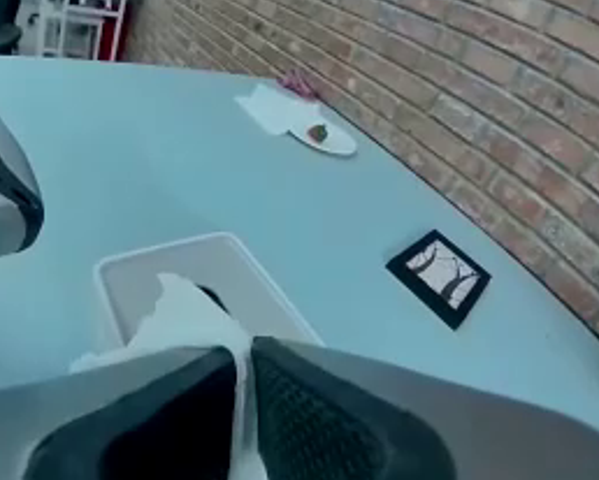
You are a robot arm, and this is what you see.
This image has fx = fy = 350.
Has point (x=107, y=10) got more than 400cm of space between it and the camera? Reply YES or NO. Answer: NO.
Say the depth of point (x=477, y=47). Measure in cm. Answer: It's 58cm away.
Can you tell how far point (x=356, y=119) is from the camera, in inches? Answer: 32in, roughly.
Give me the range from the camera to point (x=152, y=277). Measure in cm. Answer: Maybe 24cm.
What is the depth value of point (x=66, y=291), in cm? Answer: It's 26cm away.
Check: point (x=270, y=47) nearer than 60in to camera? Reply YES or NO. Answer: YES.
